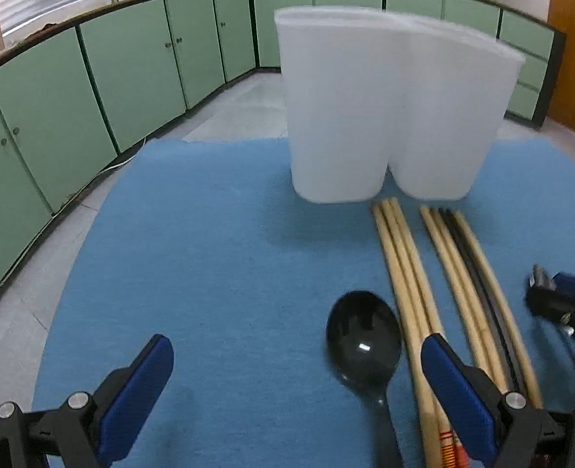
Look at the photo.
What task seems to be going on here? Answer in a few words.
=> Probably sorting utensils into a holder.
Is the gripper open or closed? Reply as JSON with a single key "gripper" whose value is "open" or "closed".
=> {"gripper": "open"}
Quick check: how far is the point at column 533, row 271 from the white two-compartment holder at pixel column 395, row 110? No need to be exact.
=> 136 mm
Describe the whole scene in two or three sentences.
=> A blue surface holds a white holder made of two joined cups, several thin tan sticks with a dark one among them, and a black spoon-shaped utensil. Part of another dark object shows at the right edge, and black gripper parts with blue pads are in the foreground. Green cabinets and a pale floor are in the background.
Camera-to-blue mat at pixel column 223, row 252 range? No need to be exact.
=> 184 mm
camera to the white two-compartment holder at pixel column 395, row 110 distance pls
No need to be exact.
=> 151 mm
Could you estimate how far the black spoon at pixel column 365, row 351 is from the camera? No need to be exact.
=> 117 mm
